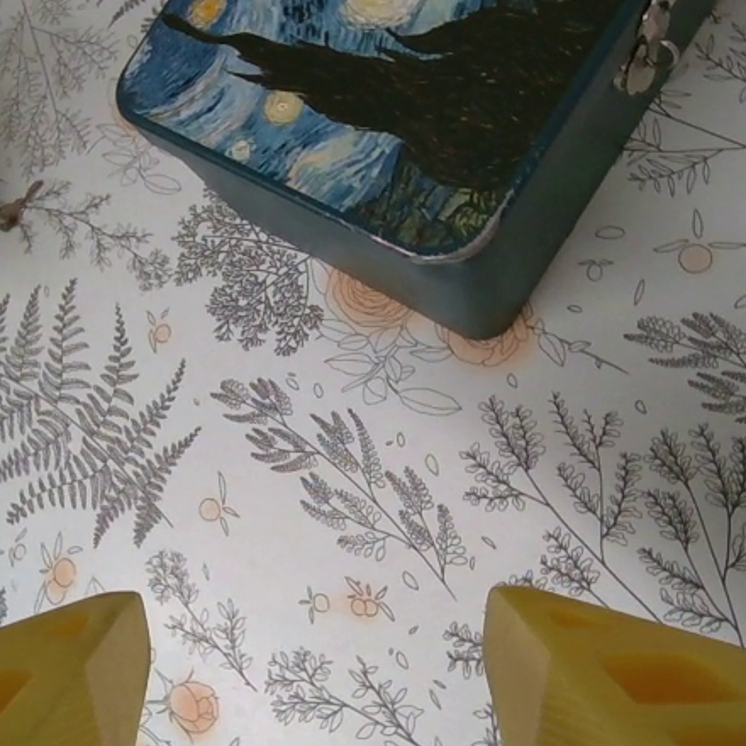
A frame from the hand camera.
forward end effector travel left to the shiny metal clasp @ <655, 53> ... 12.6 centimetres
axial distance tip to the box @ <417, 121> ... 10.2 centimetres
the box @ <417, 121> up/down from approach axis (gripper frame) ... up 5.6 centimetres
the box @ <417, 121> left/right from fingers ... right 2.6 centimetres
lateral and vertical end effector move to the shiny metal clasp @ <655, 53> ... right 9.2 centimetres / up 7.1 centimetres
